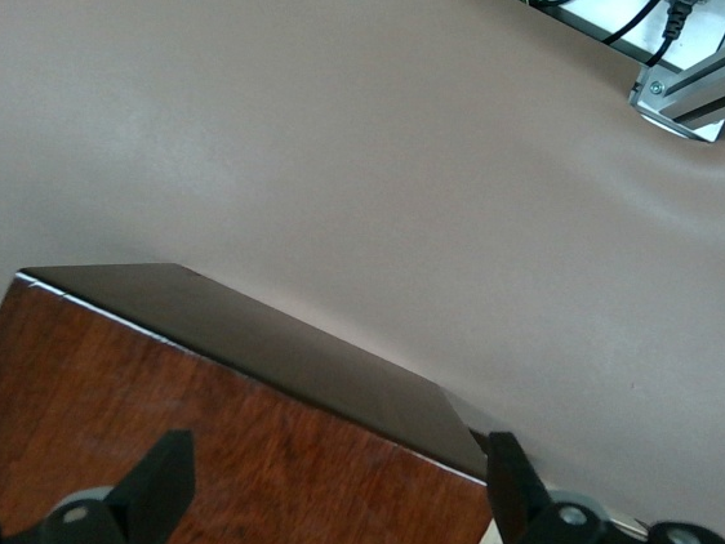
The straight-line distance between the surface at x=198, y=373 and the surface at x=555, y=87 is 397 mm.
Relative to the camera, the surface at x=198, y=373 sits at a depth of 240 mm.
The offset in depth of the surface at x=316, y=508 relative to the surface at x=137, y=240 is -208 mm.
